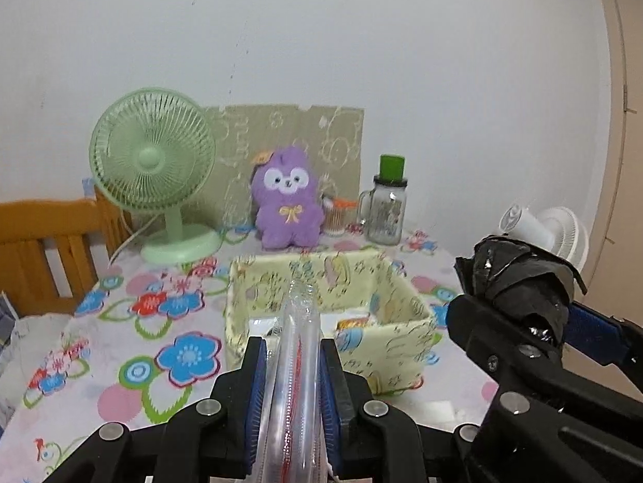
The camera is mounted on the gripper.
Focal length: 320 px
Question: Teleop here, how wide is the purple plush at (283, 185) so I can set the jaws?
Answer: 12.3 centimeters

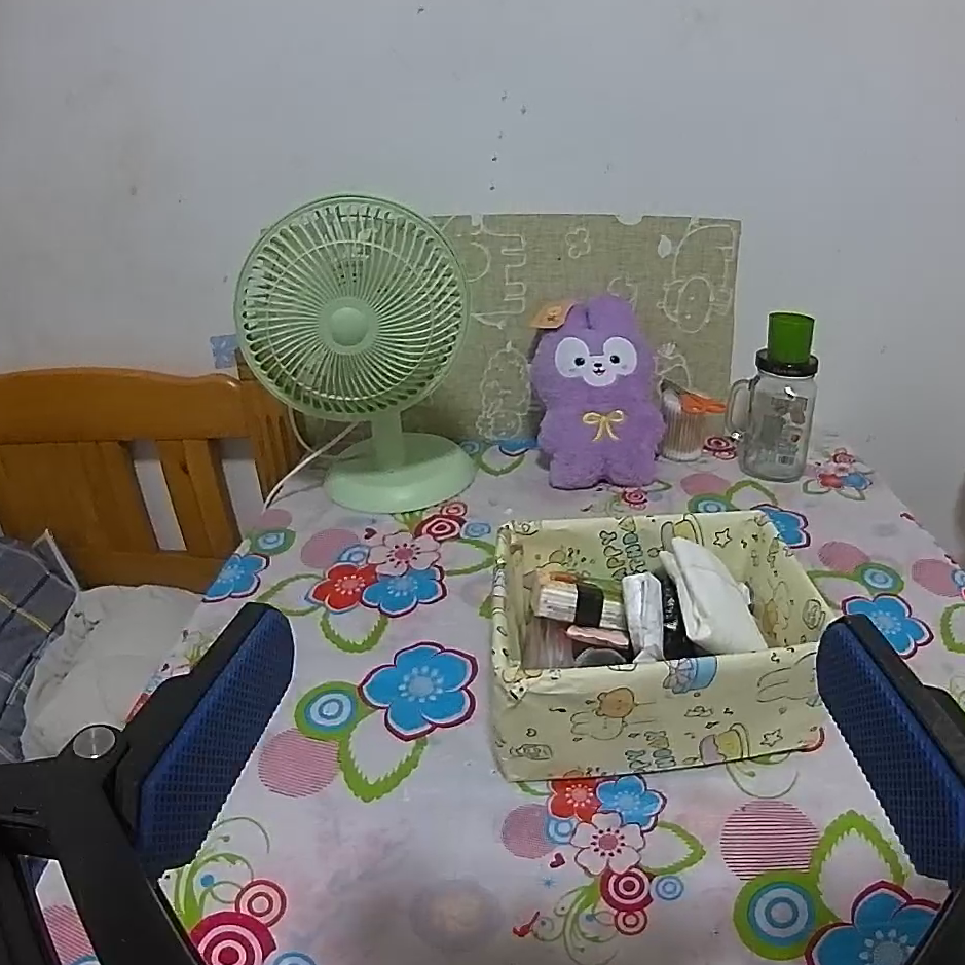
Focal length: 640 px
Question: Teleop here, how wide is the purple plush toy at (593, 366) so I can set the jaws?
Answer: 12.4 centimeters

